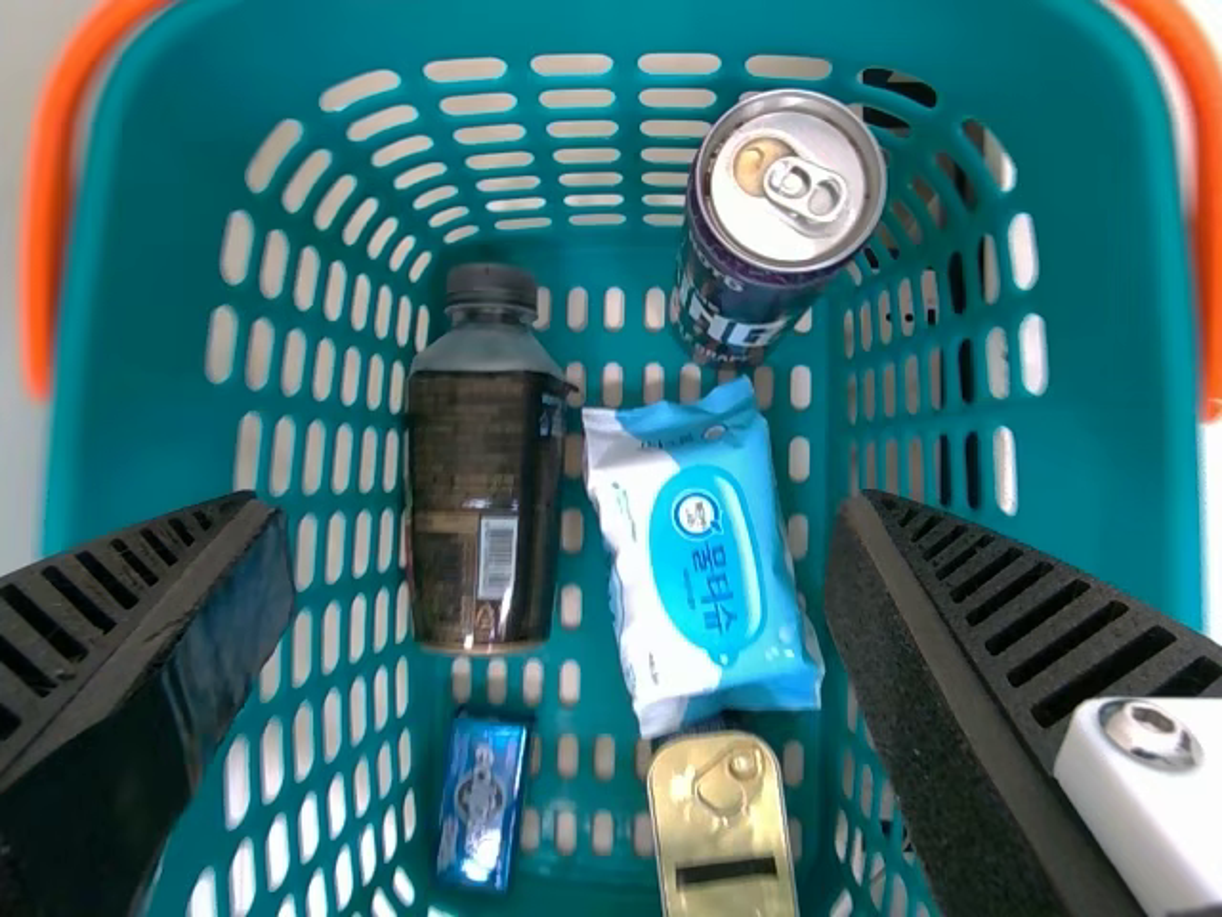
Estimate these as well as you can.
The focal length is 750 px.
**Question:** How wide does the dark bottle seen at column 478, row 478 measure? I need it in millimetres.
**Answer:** about 64 millimetres

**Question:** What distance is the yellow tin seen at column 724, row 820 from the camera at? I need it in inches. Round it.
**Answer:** about 12 inches

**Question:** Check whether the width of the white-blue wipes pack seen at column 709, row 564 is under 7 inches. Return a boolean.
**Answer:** true

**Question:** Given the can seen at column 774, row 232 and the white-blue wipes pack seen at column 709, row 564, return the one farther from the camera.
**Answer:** the white-blue wipes pack

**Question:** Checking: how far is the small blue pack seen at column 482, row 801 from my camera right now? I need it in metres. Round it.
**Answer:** about 0.34 metres

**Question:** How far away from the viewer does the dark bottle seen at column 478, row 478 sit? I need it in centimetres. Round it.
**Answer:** about 30 centimetres

